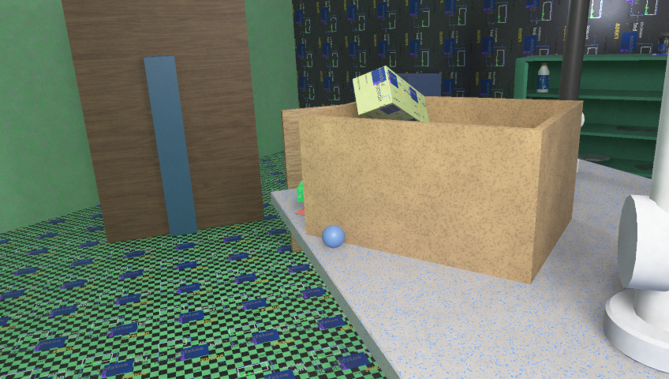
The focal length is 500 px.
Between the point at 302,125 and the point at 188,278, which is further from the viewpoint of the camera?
the point at 188,278

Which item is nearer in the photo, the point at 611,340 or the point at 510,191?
the point at 611,340

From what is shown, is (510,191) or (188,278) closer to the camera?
(510,191)

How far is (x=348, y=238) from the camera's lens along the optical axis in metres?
0.878

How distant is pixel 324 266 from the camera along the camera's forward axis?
2.620 feet

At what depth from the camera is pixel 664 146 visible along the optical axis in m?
0.505

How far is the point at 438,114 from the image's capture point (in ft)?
3.374

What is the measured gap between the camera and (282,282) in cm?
228.9

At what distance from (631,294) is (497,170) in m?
0.221

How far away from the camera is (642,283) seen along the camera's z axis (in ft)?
1.715

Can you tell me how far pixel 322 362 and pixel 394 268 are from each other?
1051 mm

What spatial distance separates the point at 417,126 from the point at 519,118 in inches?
11.71

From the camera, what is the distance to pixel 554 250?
2.677ft

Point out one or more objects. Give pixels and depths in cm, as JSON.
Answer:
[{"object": "box", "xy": [388, 97], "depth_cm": 87.0}, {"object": "ball", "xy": [333, 236], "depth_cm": 84.4}]

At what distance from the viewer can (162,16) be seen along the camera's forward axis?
8.560 feet

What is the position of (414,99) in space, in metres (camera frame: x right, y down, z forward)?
(0.155, -0.175, 0.976)

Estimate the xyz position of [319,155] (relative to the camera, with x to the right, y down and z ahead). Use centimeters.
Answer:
(-2.5, -5.9, 86.4)

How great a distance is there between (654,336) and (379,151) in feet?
1.419
